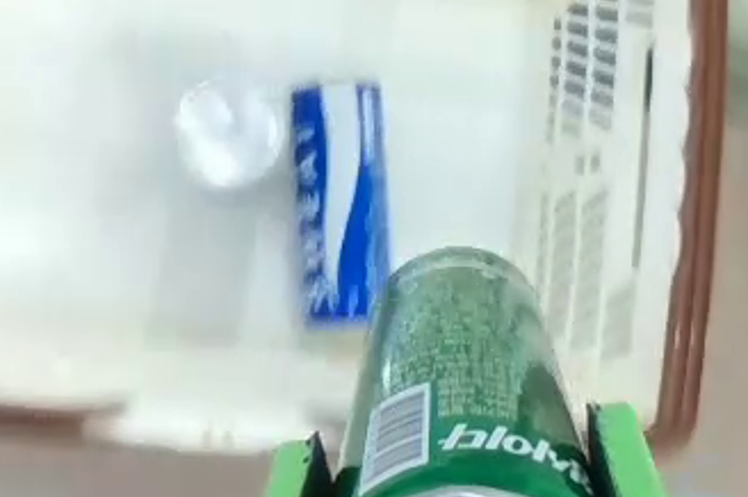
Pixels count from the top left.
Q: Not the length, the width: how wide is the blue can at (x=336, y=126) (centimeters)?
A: 4.9 centimeters
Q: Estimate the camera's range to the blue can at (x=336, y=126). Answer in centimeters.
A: 45.6 centimeters
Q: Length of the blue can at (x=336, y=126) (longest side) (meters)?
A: 0.134 meters
